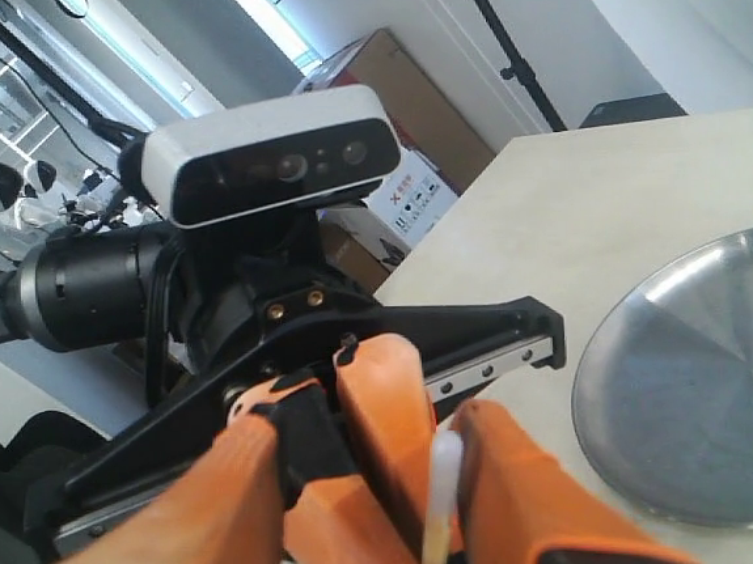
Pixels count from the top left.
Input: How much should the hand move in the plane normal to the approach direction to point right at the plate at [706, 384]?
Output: 247 mm right, 170 mm down
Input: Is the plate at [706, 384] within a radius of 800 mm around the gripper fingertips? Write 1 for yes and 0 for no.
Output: 1
